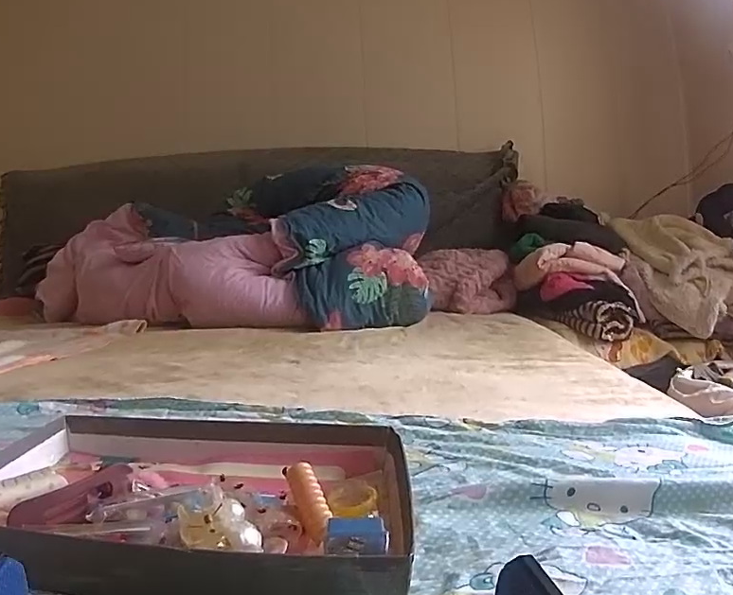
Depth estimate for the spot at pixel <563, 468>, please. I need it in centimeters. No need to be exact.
About 48 cm.
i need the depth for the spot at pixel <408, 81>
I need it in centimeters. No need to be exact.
That's 240 cm.
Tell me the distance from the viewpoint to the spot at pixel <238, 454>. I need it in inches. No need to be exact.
Around 18 in.
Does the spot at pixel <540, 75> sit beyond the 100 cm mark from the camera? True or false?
True
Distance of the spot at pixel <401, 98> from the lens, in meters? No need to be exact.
Estimated at 2.40 m.
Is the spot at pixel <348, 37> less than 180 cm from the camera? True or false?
False
